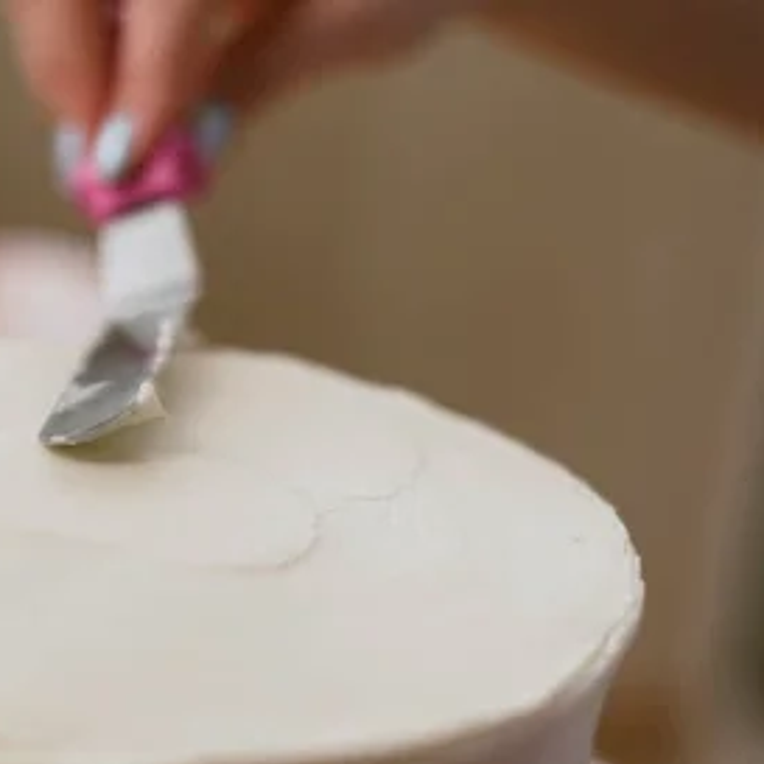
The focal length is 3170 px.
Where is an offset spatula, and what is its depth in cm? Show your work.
Position in the image: (135, 292)
Endpoints: (96, 437), (174, 132)
Span in pixels = sqrt((174 - 96)**2 + (437 - 132)**2) = 315 px
Physical span ~ 5.5 cm
Distance from the camera = focal length * physical span / span in pixels = 3170 * 5.5 / 315 = 55.3 cm
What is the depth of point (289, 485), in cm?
50.2
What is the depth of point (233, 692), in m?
0.45
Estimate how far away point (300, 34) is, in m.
0.61
